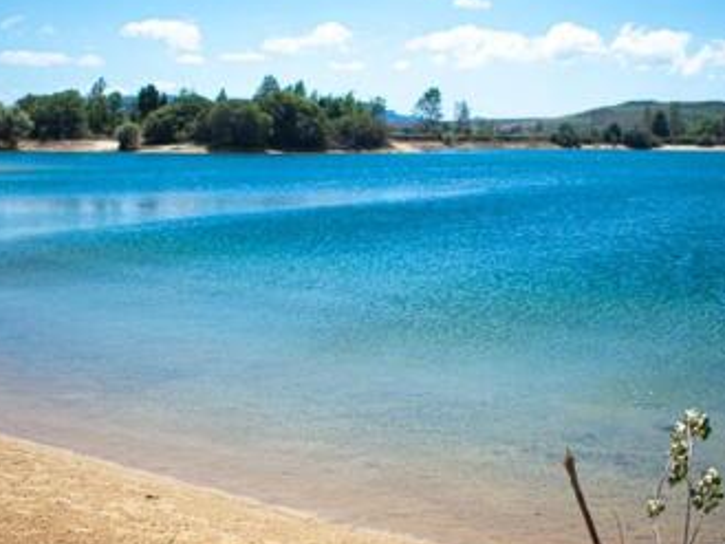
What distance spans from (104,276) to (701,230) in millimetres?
34671

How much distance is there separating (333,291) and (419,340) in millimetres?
7342

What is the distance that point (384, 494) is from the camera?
11757mm

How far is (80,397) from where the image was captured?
16298 millimetres

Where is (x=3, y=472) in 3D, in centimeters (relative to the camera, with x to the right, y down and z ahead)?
(-487, 271, 1105)

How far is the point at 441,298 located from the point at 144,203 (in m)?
42.4

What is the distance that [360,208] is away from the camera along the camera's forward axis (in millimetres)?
62923

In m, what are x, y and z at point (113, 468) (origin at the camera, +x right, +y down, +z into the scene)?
(-3.78, 2.96, 12.31)

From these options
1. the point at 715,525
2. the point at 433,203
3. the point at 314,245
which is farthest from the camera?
the point at 433,203

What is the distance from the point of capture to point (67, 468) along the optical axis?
11.7 meters

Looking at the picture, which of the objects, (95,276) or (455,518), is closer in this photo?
(455,518)

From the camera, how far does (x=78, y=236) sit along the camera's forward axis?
42342 mm

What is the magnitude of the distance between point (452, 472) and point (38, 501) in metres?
5.95

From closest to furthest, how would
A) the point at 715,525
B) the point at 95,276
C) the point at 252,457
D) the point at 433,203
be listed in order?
1. the point at 715,525
2. the point at 252,457
3. the point at 95,276
4. the point at 433,203

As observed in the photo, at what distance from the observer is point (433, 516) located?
11.0 m

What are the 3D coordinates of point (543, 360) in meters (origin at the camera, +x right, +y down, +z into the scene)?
(4.33, 2.09, 18.90)

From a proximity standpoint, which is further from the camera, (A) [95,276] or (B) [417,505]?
(A) [95,276]

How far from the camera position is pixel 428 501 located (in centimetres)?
1153

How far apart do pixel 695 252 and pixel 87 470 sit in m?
32.8

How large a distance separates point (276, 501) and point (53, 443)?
4524 mm

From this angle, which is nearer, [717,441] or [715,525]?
[715,525]

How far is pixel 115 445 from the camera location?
44.8ft

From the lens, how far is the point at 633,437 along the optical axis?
13810mm
